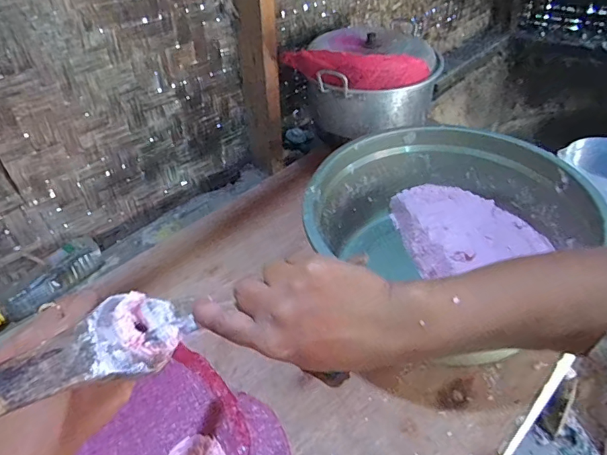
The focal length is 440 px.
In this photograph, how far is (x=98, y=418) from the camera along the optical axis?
322 mm

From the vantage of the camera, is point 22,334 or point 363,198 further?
point 363,198

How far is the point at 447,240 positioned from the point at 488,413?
25.9cm

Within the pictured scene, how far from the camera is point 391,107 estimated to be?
93.5cm

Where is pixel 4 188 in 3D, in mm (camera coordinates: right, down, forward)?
(-551, -74, 792)

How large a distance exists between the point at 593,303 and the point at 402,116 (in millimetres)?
697

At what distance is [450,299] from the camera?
1.028 feet

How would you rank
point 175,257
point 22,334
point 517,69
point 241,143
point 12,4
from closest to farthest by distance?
point 22,334
point 12,4
point 175,257
point 241,143
point 517,69

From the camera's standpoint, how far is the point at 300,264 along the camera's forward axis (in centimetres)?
30.4

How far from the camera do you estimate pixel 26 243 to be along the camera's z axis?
0.869 meters

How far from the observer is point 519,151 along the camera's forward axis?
737 mm

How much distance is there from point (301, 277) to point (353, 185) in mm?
537

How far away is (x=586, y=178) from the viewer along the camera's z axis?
69.4 centimetres

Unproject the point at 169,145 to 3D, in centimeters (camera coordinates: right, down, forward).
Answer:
(-31.2, -19.3, 100.1)

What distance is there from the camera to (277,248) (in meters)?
0.851

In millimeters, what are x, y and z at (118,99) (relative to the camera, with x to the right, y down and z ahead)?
(-379, -263, 863)

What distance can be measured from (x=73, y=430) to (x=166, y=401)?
0.328 meters

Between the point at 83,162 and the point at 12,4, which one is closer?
the point at 12,4

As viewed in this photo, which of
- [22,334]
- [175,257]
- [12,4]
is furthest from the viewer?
[175,257]

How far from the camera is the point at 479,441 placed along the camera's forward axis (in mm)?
581

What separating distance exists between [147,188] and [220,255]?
11.70 inches

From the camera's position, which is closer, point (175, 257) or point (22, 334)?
point (22, 334)

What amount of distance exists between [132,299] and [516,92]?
6.296ft
